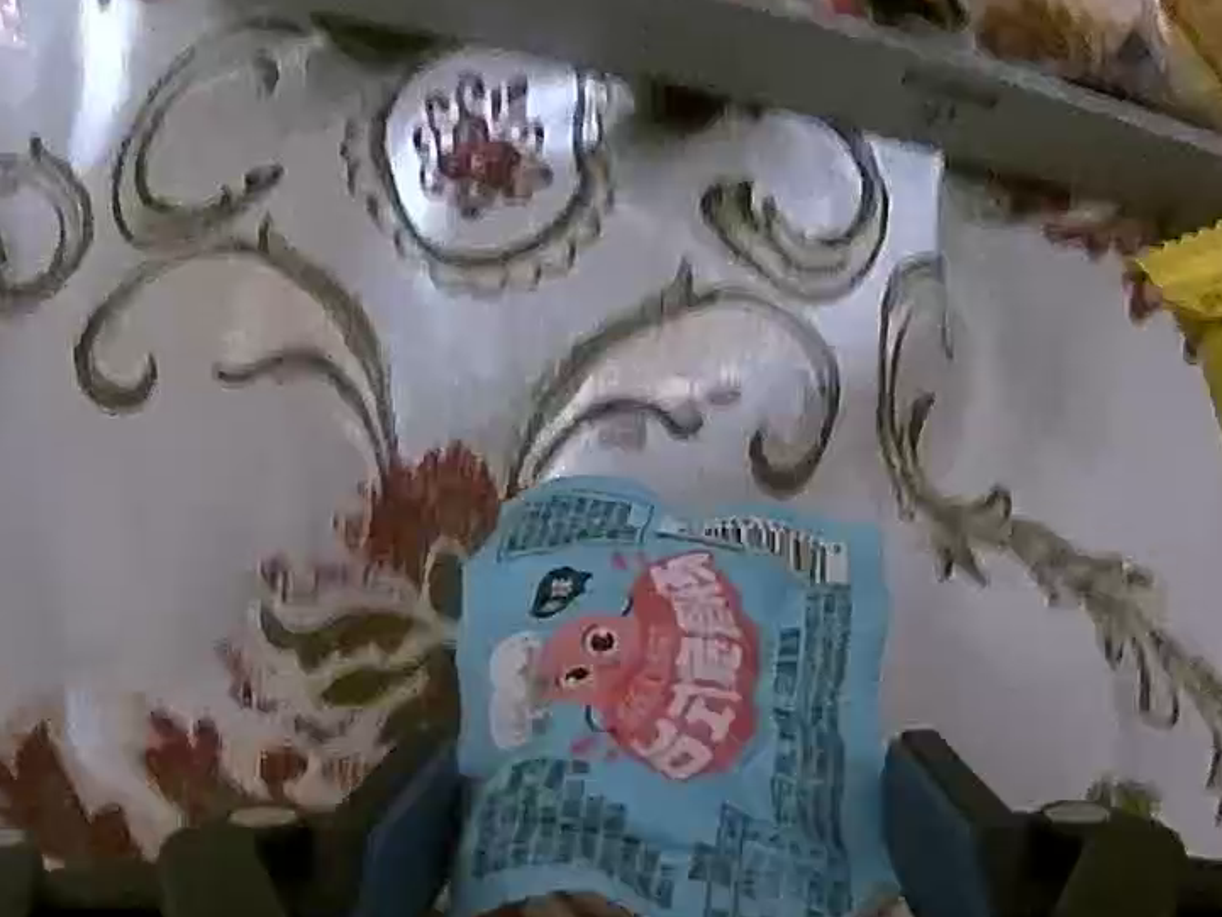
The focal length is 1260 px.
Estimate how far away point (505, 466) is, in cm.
23.5
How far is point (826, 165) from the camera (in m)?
0.282
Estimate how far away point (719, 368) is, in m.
0.255
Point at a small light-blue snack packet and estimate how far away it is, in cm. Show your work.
Location: (675, 746)
Edge pixels: (463, 716), (878, 725)
Apparent size = √((878 - 463)² + (725 - 716)²) = 415 px
True size ≈ 4.7 cm
Depth = focal length · true size / apparent size = 1260 · 4.7 / 415 = 14.3 cm
